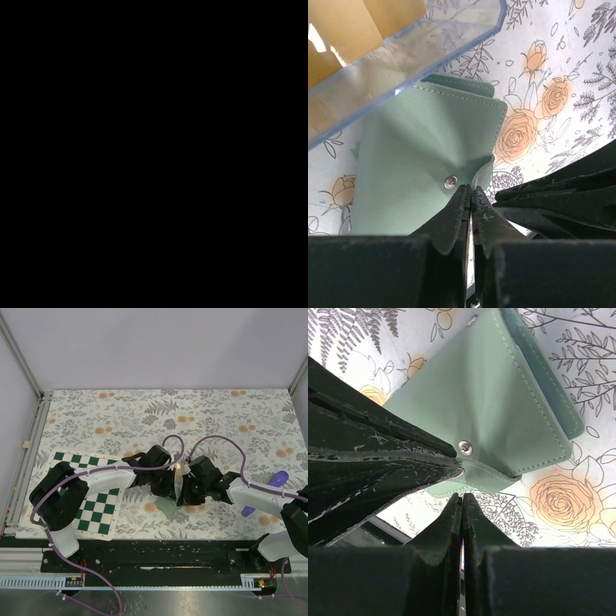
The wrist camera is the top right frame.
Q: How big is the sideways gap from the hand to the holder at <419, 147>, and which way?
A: 27mm left.
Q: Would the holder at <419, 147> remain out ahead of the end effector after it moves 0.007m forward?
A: Yep.
